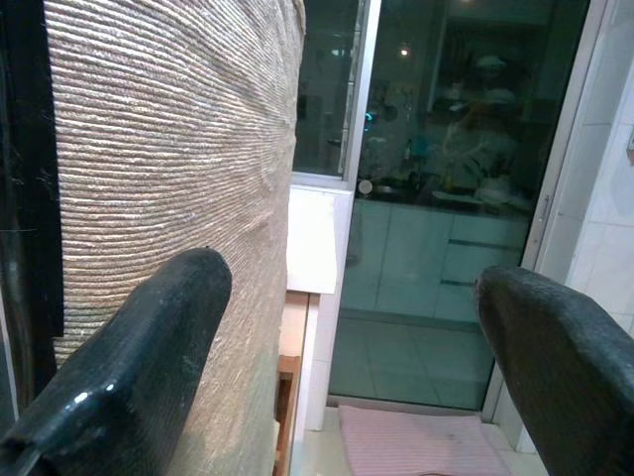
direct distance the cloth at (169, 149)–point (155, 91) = 1.4 cm
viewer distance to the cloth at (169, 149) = 9.7 cm
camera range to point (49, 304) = 9.0 cm
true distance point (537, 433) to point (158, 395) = 6.9 cm
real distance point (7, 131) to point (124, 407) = 6.1 cm
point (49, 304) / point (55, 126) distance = 4.0 cm
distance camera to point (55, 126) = 8.0 cm
